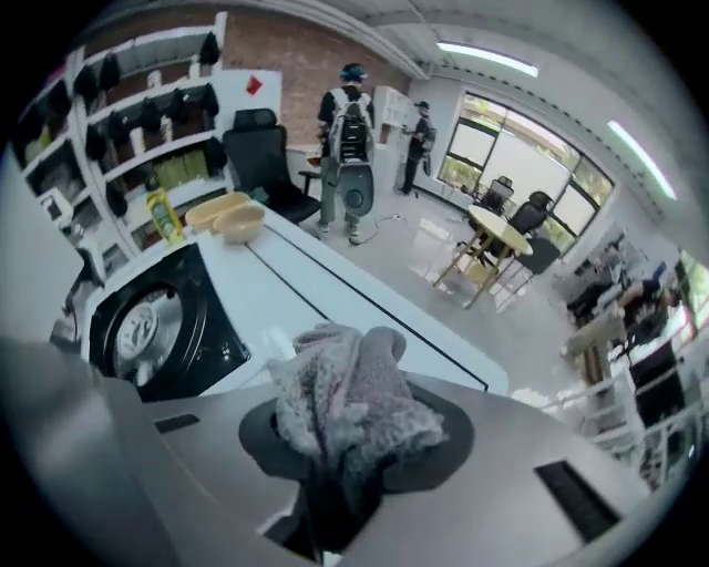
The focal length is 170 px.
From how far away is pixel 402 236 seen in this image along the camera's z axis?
1.885 metres

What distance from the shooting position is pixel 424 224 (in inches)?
84.73

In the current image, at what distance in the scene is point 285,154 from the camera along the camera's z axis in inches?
47.29

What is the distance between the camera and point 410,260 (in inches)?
64.55

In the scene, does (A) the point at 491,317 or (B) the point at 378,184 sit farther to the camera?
(B) the point at 378,184

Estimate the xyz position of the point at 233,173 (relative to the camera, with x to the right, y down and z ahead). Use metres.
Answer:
(-1.101, -0.990, 1.111)

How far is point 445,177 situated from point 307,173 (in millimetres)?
3550

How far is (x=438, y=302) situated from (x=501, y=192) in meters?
3.022

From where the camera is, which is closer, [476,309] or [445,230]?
[476,309]

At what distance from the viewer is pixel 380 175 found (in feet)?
9.385

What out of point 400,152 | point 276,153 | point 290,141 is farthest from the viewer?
point 400,152

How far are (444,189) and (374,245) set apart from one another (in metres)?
3.026

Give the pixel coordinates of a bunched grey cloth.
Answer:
(349,404)

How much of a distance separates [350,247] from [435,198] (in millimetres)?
2392

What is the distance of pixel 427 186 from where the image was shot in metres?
3.475

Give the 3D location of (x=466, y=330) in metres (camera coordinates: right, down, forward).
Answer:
(0.902, 0.373, 1.235)

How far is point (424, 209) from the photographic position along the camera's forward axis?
8.054ft

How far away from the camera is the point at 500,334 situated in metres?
1.259
